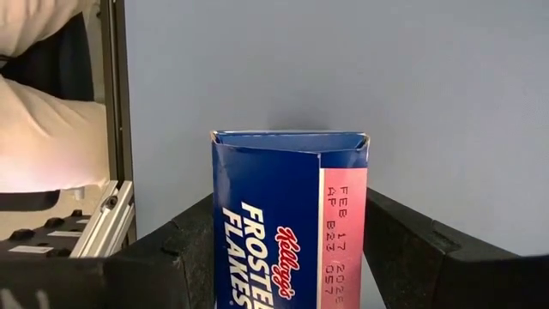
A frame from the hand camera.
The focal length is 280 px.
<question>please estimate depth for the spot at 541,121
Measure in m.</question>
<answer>0.179 meters</answer>
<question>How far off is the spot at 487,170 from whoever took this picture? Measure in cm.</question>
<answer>18.7 centimeters</answer>
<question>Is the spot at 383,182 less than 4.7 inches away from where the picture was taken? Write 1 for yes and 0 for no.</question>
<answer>0</answer>
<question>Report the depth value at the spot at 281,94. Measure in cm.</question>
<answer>19.9 centimeters</answer>
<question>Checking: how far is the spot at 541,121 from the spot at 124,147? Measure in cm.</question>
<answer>29.3 centimeters</answer>
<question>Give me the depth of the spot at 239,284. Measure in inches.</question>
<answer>3.1 inches</answer>
